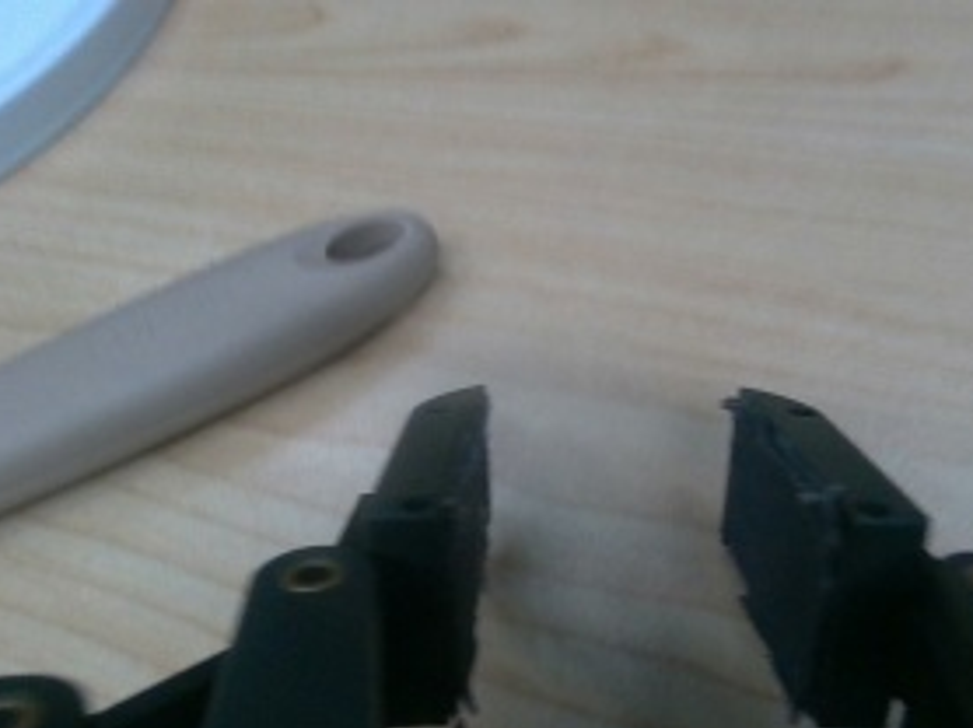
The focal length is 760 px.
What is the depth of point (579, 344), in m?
0.132
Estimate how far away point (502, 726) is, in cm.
10.2
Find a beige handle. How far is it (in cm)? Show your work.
Location: (211, 341)
Endpoints: (74, 329), (131, 452)
Size in the image = √((131 - 74)² + (452 - 329)²) = 136 px
Actual size ≈ 2.2 cm
Depth = focal length × actual size / size in the image = 760 × 2.2 / 136 = 12.3 cm
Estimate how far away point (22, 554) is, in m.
0.120
